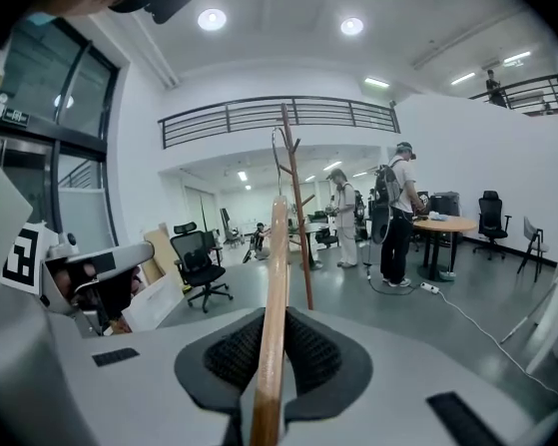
[request] Answer this for the image: the spot at pixel (179, 285) closer to the camera than the spot at pixel (381, 313)?
[1] No
[2] Yes
[reply] 1
[request] Answer this for the image: the spot at pixel (293, 277) closer to the camera than the spot at pixel (218, 114)?
[1] No
[2] Yes
[reply] 2
[request] Answer this for the image: the spot at pixel (152, 177) closer to the camera than the spot at pixel (386, 225)?
[1] No
[2] Yes
[reply] 1
[request] Tell me the distance from the camera to the spot at pixel (358, 299).
[1] 5.2 ft
[2] 9.0 ft
[3] 3.0 ft
[4] 1.7 ft
[reply] 1
[request] Could you tell me how far apart the spot at pixel (293, 277) and the spot at pixel (179, 285) really are?
[1] 1.3 ft
[2] 0.6 ft
[3] 6.5 ft
[4] 3.0 ft
[reply] 3
